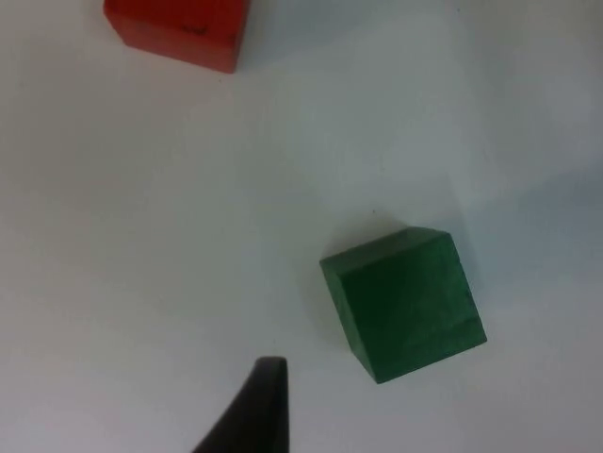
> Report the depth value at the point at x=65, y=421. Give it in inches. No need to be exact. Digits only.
11
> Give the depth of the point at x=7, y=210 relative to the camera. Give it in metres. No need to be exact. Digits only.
0.26
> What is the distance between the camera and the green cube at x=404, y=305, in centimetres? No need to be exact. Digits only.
23
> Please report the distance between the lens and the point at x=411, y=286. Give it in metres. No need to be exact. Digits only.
0.23
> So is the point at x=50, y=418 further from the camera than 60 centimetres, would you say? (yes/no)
no
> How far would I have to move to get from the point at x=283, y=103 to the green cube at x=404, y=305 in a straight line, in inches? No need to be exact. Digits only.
4
